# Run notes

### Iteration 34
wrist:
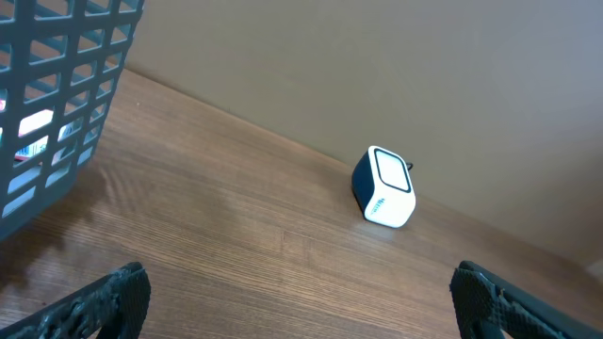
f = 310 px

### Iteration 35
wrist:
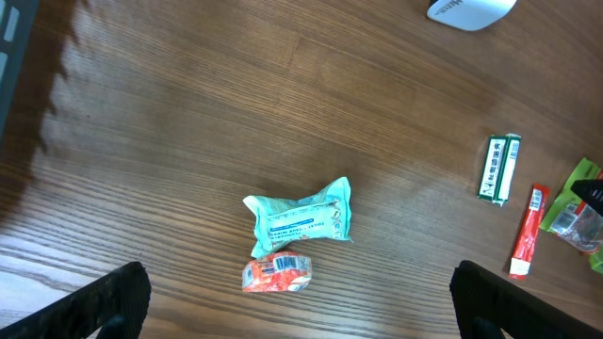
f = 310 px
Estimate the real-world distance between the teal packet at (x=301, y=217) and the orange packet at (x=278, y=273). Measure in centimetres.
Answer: 6.6 cm.
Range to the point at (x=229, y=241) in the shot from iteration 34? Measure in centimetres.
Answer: 33.4 cm.
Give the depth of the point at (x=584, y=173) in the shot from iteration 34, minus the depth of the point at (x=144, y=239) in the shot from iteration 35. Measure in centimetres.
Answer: 37.7 cm.
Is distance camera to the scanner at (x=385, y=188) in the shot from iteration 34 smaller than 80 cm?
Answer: Yes.
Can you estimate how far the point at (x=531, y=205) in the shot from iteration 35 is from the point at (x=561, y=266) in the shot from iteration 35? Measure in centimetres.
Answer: 14.2 cm.
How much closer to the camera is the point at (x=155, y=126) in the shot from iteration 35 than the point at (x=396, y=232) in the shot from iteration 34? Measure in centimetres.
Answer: 20.7 cm.
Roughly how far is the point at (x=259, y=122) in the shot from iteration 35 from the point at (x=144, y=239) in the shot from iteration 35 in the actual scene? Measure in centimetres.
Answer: 18.0 cm.
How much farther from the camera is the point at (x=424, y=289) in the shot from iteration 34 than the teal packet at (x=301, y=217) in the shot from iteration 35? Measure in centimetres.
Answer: 9.8 cm.
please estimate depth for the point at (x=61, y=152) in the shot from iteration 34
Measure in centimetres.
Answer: 24.4 cm.
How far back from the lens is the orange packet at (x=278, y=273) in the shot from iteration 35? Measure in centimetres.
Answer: 32.9 cm.
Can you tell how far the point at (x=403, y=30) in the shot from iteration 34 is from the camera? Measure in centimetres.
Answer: 53.3 cm.
